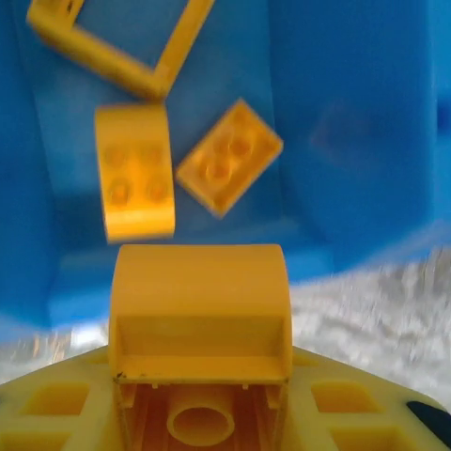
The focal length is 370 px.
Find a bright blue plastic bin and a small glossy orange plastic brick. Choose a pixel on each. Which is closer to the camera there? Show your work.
Bright blue plastic bin: pixel (373, 88), depth: about 12.5 cm
Small glossy orange plastic brick: pixel (241, 146), depth: about 18.2 cm
Comparison: 12.5 < 18.2
Answer: bright blue plastic bin
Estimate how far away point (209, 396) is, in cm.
7.5
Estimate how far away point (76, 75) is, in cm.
18.4
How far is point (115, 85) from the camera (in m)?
0.188
